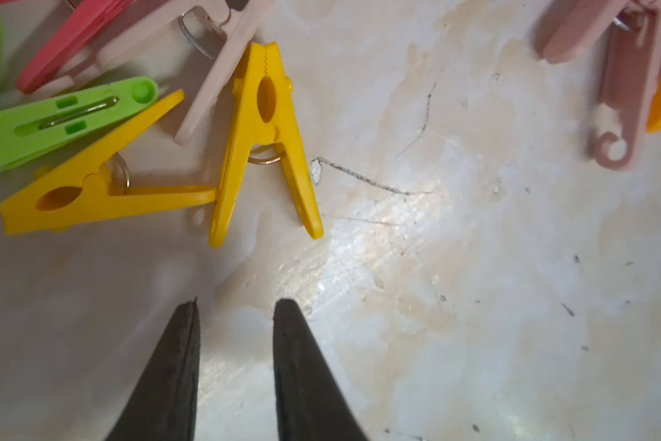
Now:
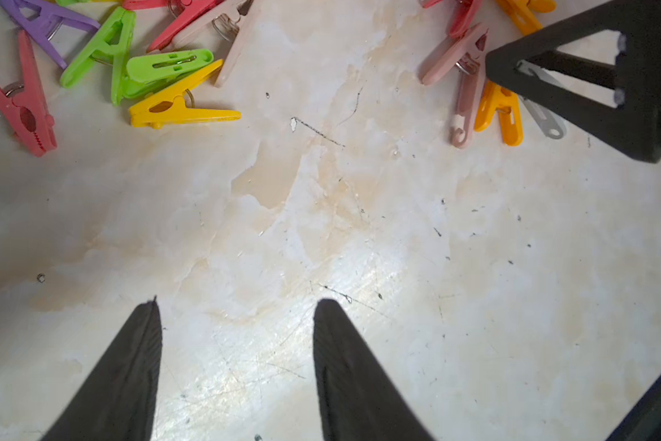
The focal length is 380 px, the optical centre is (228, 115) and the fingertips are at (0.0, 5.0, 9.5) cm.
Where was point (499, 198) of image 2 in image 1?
out of view
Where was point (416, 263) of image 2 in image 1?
[532, 365]
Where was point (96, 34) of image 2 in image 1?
out of view
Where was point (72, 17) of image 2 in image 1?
out of view
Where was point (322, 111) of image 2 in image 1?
[365, 138]
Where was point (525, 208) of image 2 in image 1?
out of view
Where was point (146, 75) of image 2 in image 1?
[3, 154]
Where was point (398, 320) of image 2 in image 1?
out of view
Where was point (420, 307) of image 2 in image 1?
[540, 432]
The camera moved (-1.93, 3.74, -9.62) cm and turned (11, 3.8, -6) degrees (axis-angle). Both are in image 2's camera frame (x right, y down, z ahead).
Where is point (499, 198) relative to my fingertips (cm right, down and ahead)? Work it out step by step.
Same point in image 1: out of view, so can't triangulate
Depth by eye ≈ 23.5 cm
Right of the camera ≈ 16.8 cm
Down from the camera ≈ 4.8 cm
Offset = (right, down, depth) − fingertips = (16.8, 4.8, 23.5) − (0.0, 5.0, 9.5) = (16.8, -0.2, 14.0) cm
Between the fingers? no
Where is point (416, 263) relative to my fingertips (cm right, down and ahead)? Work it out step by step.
Same point in image 1: (532, 365)
Lens distortion: small
With the camera's turn undone = (532, 365) rotated by (-11, -3.8, 6) degrees = (505, 504)
Parallax in y = 504 − 263 = 241 px
Pixels from centre = 504 − 115 = 389 px
Depth = (focal length × move down − pixels from centre × move ahead) / parallax = (380 × 3.74 − 389 × (-9.62)) / 241 = (1421.2 − (-3742.18)) / 241 = 5163.38 / 241 = 21.4 cm
Right of the camera ≈ 10.6 cm
Down from the camera ≈ 7.8 cm
Offset = (right, down, depth) − fingertips = (10.6, 7.8, 21.4) − (0.0, 5.0, 9.5) = (10.6, 2.8, 11.9) cm
Between the fingers? no
